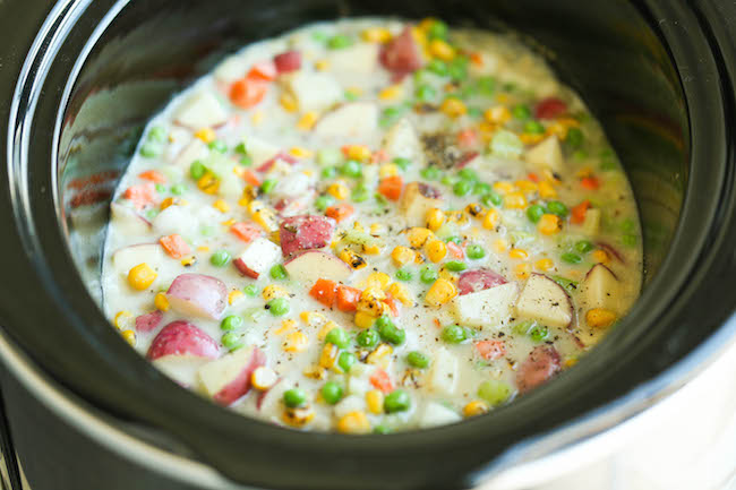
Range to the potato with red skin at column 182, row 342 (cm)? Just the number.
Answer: 49.7
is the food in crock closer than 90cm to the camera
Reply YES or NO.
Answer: YES
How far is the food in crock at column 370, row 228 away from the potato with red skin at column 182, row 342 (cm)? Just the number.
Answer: 9.9
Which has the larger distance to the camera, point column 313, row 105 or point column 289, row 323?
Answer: point column 313, row 105
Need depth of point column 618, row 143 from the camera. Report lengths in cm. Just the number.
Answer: 59.2
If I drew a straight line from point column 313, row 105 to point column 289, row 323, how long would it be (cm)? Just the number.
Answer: 13.8
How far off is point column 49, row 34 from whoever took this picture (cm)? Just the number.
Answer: 50.8
